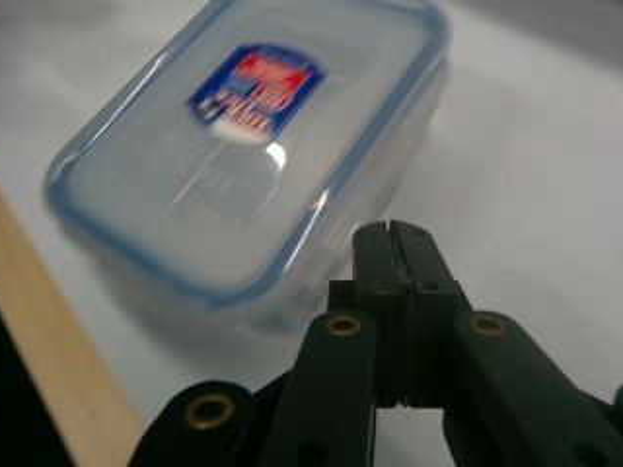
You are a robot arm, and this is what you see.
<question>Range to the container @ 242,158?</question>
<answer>Approx. 131 mm.</answer>
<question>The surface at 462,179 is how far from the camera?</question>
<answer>Approx. 163 mm.</answer>
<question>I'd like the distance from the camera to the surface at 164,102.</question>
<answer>Approx. 146 mm.</answer>
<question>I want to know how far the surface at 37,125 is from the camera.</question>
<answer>Approx. 231 mm.</answer>
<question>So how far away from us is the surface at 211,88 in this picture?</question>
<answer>Approx. 143 mm.</answer>
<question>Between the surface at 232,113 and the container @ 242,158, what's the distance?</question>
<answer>Approx. 17 mm.</answer>
